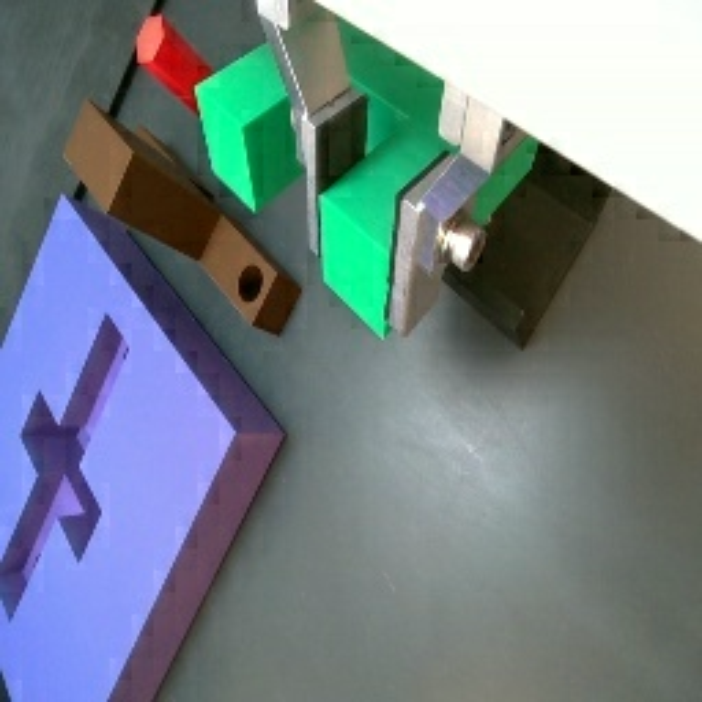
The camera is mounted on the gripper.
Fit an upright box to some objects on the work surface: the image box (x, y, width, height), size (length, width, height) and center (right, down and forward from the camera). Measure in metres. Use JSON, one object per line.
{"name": "brown plastic block", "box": [200, 217, 102, 118], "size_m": [0.062, 0.031, 0.030], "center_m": [-0.066, -0.037, 0.291]}

